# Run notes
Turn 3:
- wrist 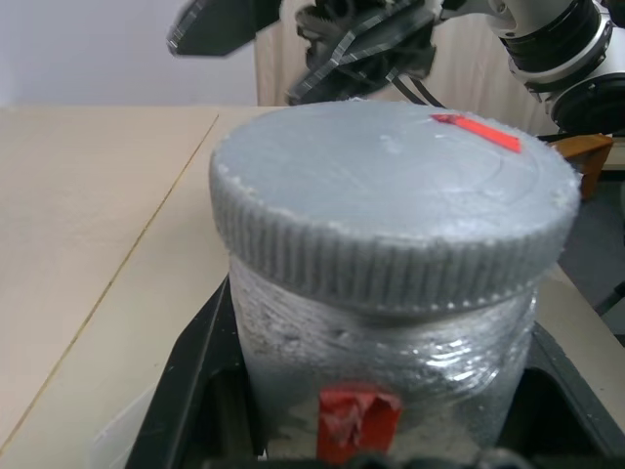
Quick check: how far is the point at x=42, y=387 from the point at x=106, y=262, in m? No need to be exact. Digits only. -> 0.12
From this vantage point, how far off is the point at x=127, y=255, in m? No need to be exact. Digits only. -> 0.35
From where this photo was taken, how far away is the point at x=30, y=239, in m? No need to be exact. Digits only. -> 0.36
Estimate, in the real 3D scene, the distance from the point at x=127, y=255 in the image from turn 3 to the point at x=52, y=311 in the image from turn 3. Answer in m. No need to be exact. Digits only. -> 0.08
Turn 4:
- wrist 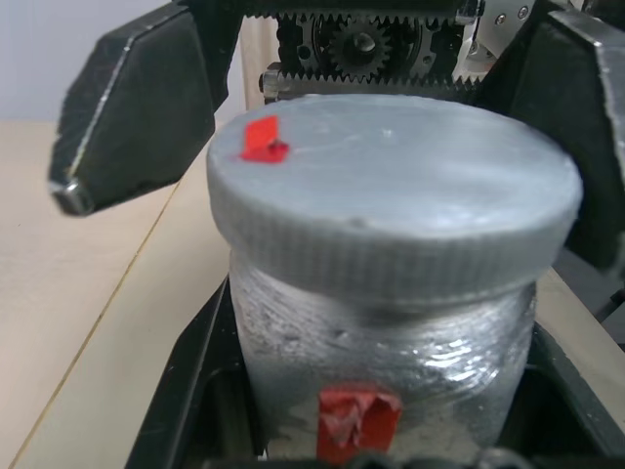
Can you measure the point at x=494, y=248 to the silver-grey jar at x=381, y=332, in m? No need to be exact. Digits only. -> 0.02
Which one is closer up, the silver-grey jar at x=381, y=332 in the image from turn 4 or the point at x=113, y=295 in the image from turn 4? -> silver-grey jar at x=381, y=332 in the image from turn 4
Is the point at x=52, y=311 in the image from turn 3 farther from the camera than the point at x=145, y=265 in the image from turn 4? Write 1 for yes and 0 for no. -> 0
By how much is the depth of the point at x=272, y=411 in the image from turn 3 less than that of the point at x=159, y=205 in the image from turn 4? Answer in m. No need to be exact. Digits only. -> 0.36
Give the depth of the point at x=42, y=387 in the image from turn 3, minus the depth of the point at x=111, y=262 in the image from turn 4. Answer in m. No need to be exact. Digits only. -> -0.10
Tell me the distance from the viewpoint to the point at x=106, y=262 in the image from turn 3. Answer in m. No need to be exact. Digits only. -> 0.34
